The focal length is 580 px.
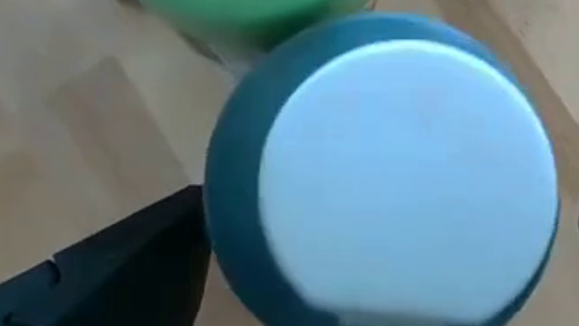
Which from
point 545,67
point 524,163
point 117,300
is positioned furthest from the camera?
point 545,67

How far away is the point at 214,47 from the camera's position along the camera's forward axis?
0.347 ft

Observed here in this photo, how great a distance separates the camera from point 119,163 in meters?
0.221

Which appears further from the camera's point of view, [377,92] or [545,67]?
[545,67]

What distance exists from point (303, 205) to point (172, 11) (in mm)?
46

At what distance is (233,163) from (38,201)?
173mm

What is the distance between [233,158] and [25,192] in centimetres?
17.6

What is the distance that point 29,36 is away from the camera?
22.6 centimetres

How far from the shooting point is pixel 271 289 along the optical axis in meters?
0.066

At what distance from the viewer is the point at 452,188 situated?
5.1cm

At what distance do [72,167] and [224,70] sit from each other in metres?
0.065

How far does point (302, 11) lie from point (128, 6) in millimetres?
157

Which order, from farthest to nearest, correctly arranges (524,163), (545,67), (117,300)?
(545,67) → (117,300) → (524,163)

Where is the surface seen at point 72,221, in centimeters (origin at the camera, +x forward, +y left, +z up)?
(22.1, 7.7, -2.0)

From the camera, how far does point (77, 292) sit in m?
0.071

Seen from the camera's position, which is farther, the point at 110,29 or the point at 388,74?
the point at 110,29

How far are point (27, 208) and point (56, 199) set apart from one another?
0.011 m

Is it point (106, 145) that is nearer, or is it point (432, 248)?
point (432, 248)

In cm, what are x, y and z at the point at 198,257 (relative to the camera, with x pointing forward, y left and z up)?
(10.2, 1.5, -1.5)

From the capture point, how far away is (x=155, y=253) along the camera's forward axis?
8.5cm

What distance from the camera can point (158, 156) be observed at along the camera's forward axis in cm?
22.0

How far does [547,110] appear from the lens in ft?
0.682

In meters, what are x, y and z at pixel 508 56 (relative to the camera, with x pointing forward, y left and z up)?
(0.210, -0.083, 0.040)
